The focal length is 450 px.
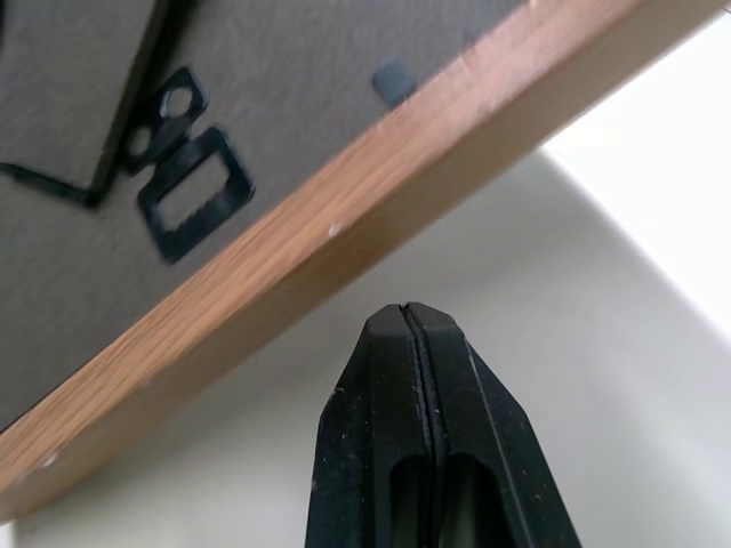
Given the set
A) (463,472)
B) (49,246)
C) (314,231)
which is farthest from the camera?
(49,246)

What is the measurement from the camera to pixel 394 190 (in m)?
0.081

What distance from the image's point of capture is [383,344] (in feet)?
0.250

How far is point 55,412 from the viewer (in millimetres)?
108

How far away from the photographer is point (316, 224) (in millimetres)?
85

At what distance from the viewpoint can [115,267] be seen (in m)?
0.114

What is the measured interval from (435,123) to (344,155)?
0.058 ft

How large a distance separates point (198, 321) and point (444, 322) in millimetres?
51

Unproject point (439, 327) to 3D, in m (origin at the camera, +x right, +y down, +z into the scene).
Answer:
(0.014, 0.009, 0.080)

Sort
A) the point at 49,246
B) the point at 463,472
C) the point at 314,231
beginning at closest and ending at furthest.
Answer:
1. the point at 463,472
2. the point at 314,231
3. the point at 49,246

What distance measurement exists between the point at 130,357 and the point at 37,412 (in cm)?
3.6

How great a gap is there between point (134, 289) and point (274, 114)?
5.5 cm

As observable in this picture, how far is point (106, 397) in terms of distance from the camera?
0.100 meters

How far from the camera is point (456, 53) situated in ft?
0.285

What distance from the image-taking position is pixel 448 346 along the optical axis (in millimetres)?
76

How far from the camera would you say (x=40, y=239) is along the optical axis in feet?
0.409

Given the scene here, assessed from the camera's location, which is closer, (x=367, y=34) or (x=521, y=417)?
(x=521, y=417)

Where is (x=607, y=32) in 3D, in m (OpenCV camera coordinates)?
(0.039, -0.039, 0.071)

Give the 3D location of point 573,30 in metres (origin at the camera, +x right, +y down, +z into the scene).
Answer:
(0.034, -0.039, 0.071)

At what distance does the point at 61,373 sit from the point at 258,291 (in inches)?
2.64

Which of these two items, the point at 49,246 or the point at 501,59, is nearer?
the point at 501,59

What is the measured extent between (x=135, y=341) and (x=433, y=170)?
0.239 feet

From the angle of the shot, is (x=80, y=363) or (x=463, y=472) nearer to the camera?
(x=463, y=472)
